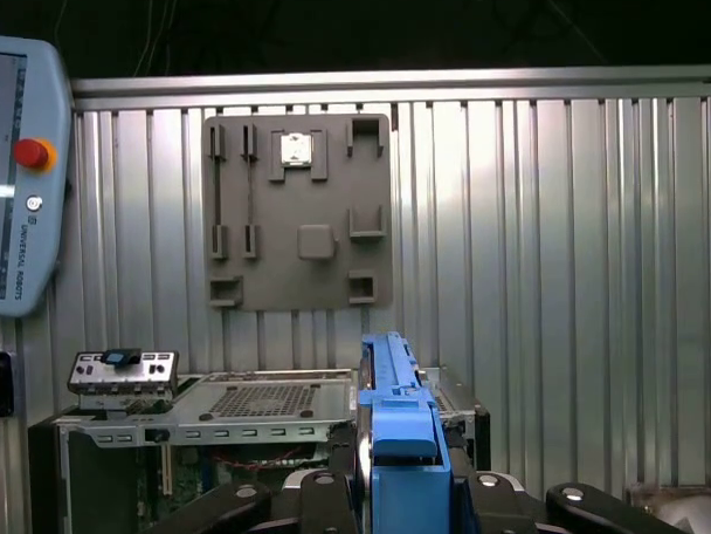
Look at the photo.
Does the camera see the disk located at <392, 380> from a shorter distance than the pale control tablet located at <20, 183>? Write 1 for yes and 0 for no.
1
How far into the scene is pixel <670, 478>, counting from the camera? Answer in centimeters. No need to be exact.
Approximately 53 cm.
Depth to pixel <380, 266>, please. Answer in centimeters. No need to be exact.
Depth: 52 cm.
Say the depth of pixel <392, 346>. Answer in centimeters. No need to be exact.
Pixel <392, 346> sits about 23 cm away.
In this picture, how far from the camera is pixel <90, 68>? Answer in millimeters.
I'd say 1362 mm.
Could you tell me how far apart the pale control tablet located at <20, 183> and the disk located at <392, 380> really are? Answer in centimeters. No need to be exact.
roughly 50 cm
